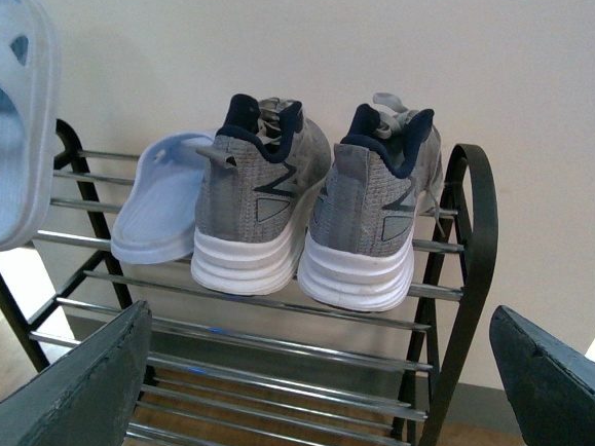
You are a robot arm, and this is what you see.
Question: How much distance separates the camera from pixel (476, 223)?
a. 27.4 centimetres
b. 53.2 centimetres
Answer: a. 27.4 centimetres

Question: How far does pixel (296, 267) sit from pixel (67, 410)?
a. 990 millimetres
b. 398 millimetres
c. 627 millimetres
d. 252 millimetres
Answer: d. 252 millimetres

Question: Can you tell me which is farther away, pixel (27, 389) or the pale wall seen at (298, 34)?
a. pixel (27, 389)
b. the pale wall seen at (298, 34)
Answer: b. the pale wall seen at (298, 34)

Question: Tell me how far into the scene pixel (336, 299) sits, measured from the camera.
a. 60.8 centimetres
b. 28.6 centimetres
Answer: b. 28.6 centimetres

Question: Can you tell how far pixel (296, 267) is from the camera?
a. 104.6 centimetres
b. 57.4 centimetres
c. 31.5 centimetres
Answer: c. 31.5 centimetres

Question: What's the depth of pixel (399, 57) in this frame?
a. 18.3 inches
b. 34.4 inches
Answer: a. 18.3 inches

